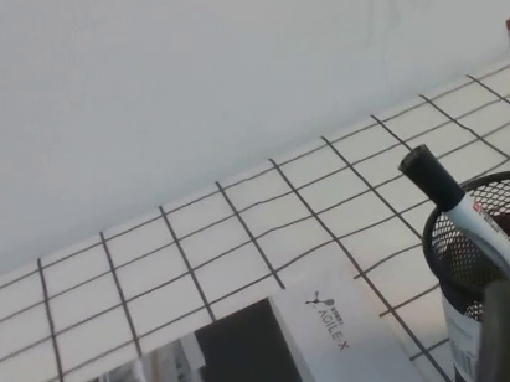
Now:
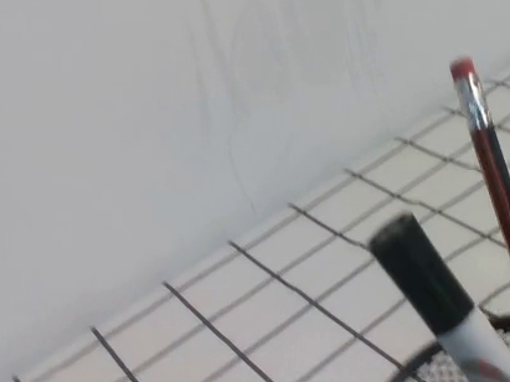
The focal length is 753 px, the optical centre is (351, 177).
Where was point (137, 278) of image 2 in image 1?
[304, 129]
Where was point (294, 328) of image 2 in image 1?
hidden
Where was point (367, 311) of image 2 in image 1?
[464, 172]
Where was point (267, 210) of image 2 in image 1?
[403, 96]
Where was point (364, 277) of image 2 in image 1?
[466, 150]
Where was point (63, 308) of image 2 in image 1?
[253, 140]
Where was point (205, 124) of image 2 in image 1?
[368, 23]
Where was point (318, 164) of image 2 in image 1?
[447, 66]
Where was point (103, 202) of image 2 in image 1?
[290, 70]
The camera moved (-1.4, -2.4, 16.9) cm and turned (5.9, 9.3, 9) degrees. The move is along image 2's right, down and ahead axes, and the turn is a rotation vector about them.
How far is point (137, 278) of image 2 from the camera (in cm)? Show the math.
Same point in image 1: (304, 129)
Lens distortion: small
Corrected for the turn = (304, 129) rotated by (-5.9, -9.3, -9) degrees = (178, 224)
Disparity in y = 224 − 278 = -54 px
Pixels from centre = 224 − 177 = 47 px
Depth = (focal length × move down − pixels from centre × move ahead) ÷ disparity = (753 × (-2.4) − 47 × 16.9) ÷ (-54) = (-1807.2 − 794.3) ÷ (-54) = -2601.5 ÷ (-54) = 48.2 cm
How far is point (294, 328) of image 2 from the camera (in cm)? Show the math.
Same point in image 1: hidden, so can't triangulate
Depth ≈ 42.5 cm
